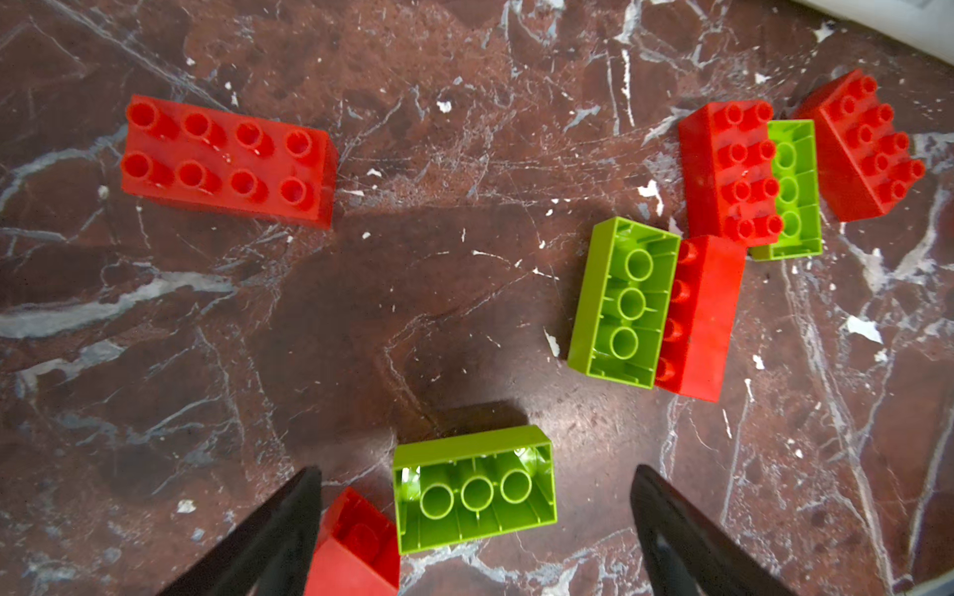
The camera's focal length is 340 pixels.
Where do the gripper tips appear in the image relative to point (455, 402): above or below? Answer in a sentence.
The gripper tips appear below point (455, 402) in the image.
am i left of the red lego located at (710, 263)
Yes.
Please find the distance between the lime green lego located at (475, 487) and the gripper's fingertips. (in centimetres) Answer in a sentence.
The Euclidean distance from the gripper fingertips to the lime green lego located at (475, 487) is 4.7 cm.
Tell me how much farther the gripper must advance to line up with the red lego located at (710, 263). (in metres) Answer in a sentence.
For the fingertips to be even with the red lego located at (710, 263), the arm must advance 0.067 m.
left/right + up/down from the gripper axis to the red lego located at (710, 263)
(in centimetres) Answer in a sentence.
The sideways and vertical offset from the gripper's axis to the red lego located at (710, 263) is 9.9 cm right and 3.7 cm up.
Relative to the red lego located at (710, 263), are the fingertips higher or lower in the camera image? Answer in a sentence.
In the camera image, the fingertips appear lower than the red lego located at (710, 263).
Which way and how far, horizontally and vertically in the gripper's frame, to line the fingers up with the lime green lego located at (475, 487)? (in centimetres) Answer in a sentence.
The alignment correction needed for the lime green lego located at (475, 487) in the tool frame is 0.1 cm right and 3.8 cm down.
